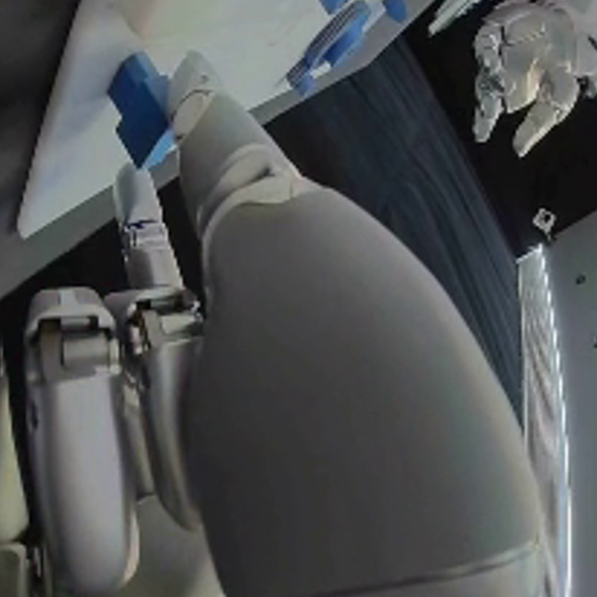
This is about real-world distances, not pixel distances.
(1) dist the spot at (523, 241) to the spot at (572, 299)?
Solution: 85 centimetres
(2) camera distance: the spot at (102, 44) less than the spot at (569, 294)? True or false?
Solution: true
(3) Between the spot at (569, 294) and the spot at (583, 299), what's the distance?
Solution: 14 centimetres
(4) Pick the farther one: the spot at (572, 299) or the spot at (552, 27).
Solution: the spot at (572, 299)
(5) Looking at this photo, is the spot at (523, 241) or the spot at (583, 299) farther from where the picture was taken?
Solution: the spot at (523, 241)
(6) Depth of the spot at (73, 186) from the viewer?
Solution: 16 centimetres
